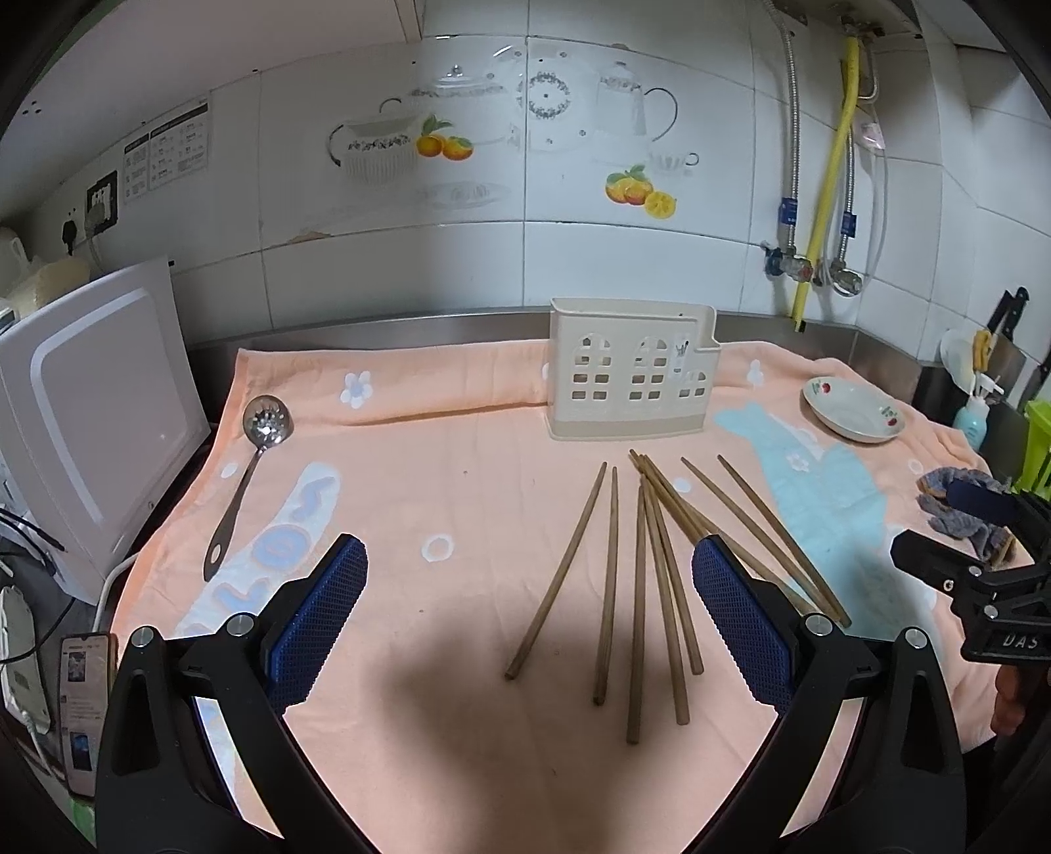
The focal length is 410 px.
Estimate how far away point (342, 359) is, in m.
0.44
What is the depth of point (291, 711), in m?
0.16
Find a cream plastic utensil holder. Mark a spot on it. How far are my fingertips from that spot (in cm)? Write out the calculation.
Where the fingertips would meet: pixel (528, 530), depth ~ 13.1 cm
Cream plastic utensil holder: pixel (629, 366), depth ~ 39.7 cm
Forward = object depth - fingertip depth = 39.7 - 13.1 = 26.6 cm
Right of the fingertips ~ 10.1 cm
Down from the fingertips ~ -9.3 cm
Distance = sqrt(forward**2 + right**2 + down**2) = sqrt(26.6**2 + 10.1**2 + (-9.3)**2) = 29.9 cm
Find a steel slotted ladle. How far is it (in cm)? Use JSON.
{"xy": [268, 419], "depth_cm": 40.6}
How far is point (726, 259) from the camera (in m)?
0.49
